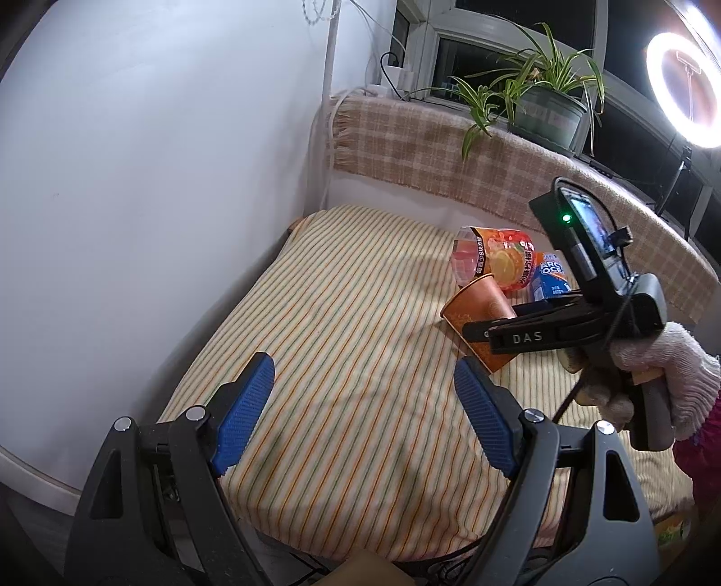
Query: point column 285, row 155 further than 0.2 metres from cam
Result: yes
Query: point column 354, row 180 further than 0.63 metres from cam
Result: no
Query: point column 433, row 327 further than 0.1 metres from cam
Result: yes
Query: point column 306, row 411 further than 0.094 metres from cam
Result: yes
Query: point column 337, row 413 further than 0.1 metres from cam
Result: yes
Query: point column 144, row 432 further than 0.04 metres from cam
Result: yes
